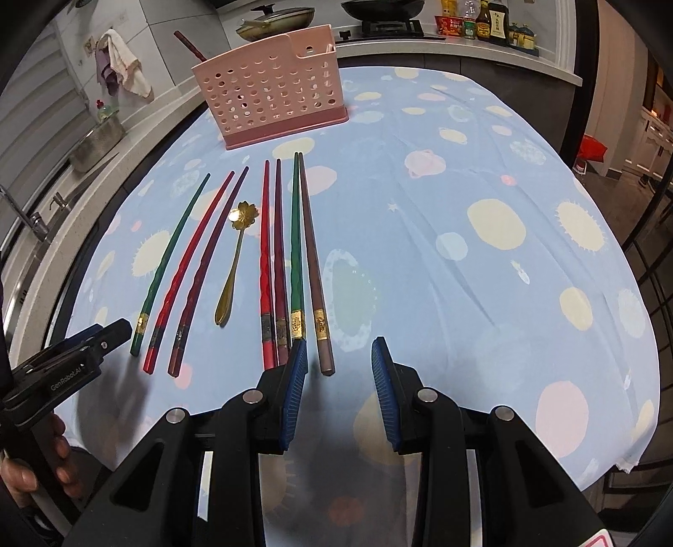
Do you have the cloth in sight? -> Yes.
